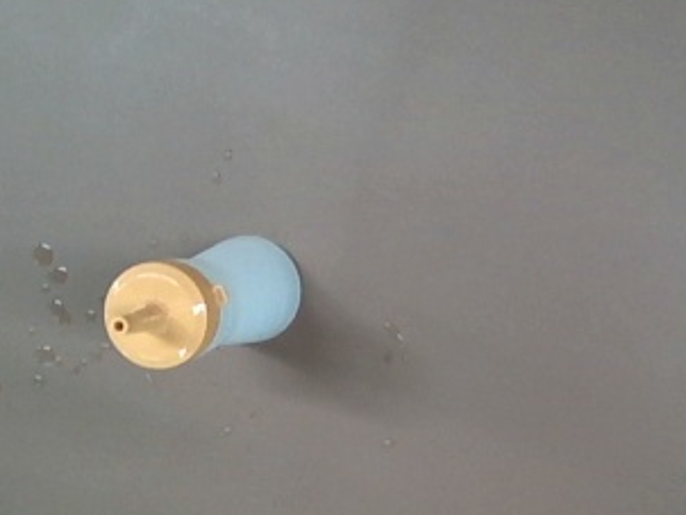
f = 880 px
Q1. Taking depth into account, what's the distance between the bottle near (246, 291) and the spot at pixel (91, 436) (cm)?
A1. 20.9

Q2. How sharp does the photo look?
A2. A little soft and grainy

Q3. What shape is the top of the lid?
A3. Round, with a narrow spout

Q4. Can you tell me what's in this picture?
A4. A light blue bottle with a yellowish-orange spouted lid stands on a plain grey surface scattered with clear droplets.

Q5. Depth to the bottle near (246, 291), please. Answer in cm.
A5. 49.8

Q6. In three-dimensional space, how far apart are the spot at pixel (432, 7) and the spot at pixel (346, 457) (cm)?
A6. 30.0

